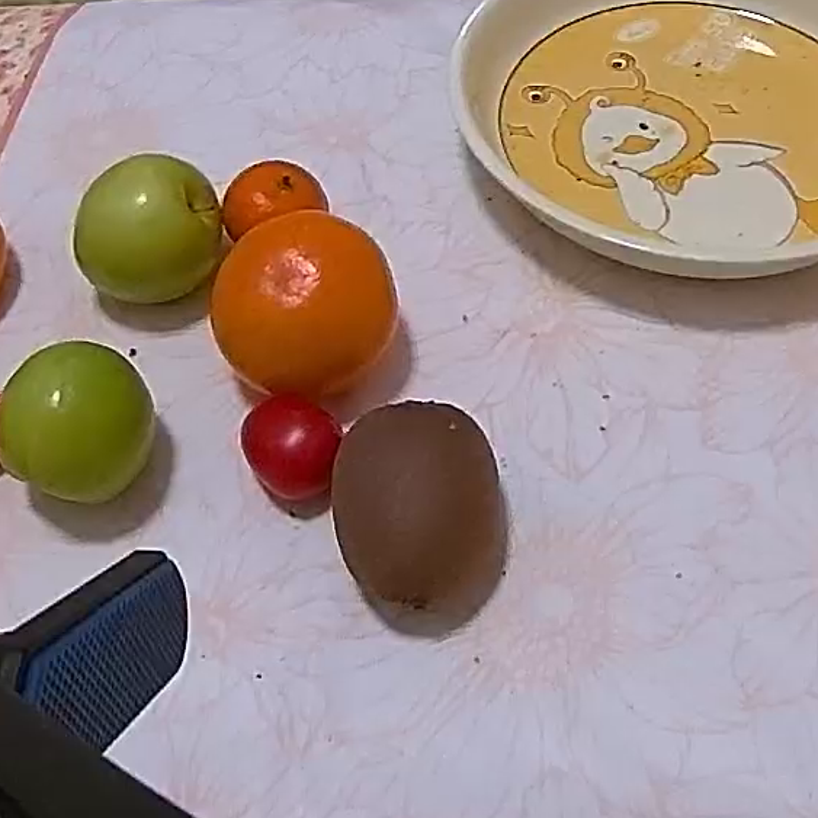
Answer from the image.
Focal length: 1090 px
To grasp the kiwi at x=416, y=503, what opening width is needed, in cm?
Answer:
approximately 5.0 cm
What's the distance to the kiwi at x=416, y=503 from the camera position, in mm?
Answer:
approximately 303 mm
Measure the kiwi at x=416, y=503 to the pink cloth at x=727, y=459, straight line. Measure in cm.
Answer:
approximately 10.6 cm
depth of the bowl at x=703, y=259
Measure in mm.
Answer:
approximately 355 mm
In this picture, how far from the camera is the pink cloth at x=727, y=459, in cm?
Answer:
approximately 34.6 cm
